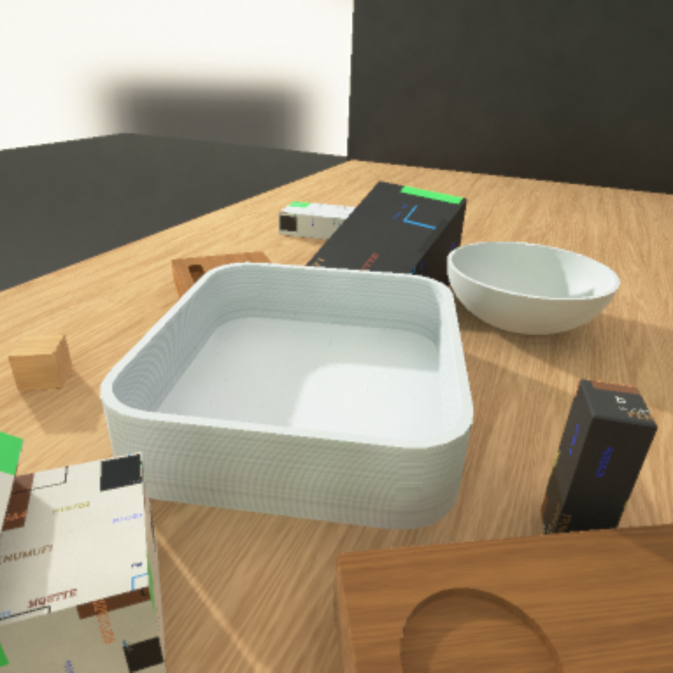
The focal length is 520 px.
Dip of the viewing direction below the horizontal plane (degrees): 28
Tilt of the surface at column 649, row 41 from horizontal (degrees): 90
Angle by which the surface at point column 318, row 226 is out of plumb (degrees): 0
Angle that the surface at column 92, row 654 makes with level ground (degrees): 90
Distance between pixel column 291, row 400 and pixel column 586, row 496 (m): 0.159
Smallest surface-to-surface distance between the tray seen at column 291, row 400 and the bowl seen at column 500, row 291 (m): 0.024
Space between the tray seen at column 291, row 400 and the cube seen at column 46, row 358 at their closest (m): 0.060
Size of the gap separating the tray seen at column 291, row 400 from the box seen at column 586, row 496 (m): 0.037
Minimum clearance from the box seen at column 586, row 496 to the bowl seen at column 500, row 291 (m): 0.145
